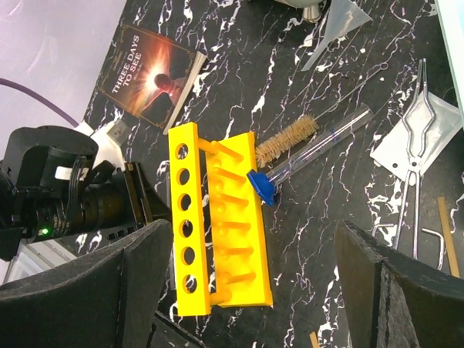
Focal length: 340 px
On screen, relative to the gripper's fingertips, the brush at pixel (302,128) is higher.
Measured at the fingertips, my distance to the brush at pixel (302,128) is 30 cm.
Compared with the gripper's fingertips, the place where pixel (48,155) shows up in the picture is higher.
